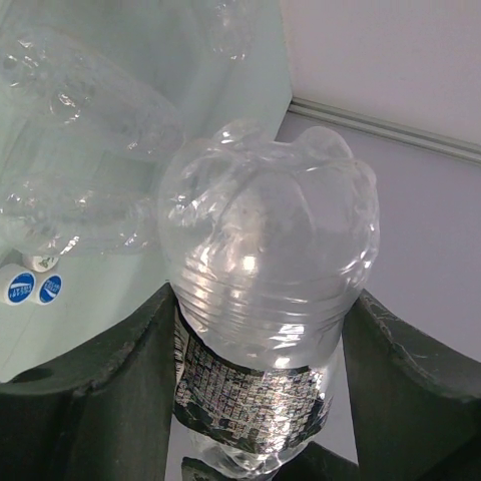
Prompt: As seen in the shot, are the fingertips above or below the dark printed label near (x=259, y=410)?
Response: above

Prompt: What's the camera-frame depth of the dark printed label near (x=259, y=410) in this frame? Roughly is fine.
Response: 0.13 m

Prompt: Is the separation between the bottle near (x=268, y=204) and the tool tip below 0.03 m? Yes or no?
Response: no

